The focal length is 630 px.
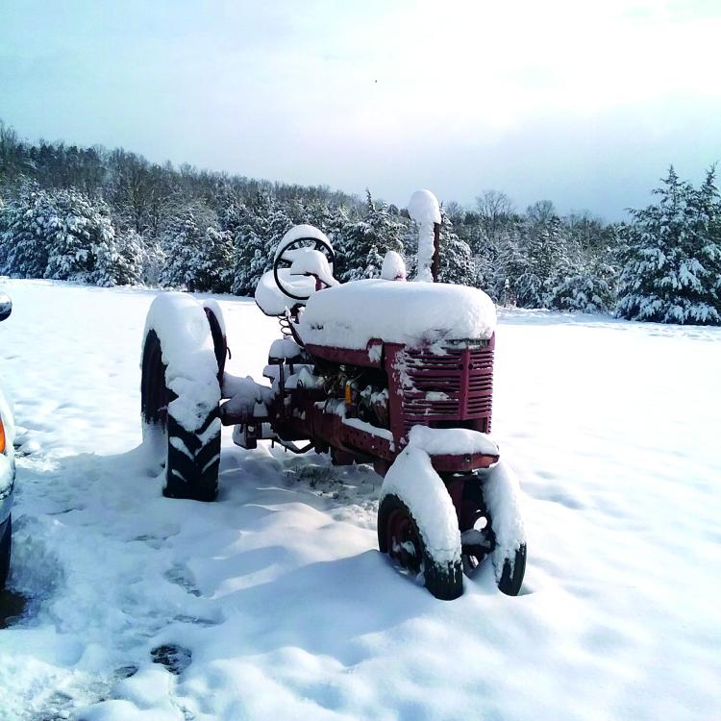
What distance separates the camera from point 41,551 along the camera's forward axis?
9.16 feet

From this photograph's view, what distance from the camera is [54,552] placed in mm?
2764

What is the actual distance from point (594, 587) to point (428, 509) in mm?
933

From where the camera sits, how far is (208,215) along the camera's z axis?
4641 cm

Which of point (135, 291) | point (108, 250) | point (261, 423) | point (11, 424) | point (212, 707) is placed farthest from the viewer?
point (108, 250)

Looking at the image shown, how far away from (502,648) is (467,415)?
93 centimetres

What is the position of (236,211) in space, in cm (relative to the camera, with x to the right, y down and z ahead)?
(-731, -872, 3672)

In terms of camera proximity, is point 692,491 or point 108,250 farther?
point 108,250

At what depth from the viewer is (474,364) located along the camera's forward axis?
271cm

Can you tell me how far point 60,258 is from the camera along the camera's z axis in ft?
103

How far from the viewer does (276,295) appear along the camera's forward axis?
13.6 feet

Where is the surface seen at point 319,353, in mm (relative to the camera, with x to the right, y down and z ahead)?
(-215, -38, 3299)

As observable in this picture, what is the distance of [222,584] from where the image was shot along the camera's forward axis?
2.59 metres

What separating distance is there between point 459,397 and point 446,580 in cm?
75

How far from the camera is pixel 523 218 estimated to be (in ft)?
228

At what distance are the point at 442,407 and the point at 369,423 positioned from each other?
467 mm

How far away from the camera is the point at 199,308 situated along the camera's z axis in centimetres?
362

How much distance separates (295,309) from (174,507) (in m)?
1.48

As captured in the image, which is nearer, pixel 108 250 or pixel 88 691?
pixel 88 691

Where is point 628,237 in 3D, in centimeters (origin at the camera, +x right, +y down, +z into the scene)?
(981, -449, 2291)

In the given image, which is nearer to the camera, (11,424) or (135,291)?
(11,424)

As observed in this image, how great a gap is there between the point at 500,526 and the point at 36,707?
1714 millimetres

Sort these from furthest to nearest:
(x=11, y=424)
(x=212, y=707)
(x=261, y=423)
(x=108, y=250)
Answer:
(x=108, y=250) → (x=261, y=423) → (x=11, y=424) → (x=212, y=707)
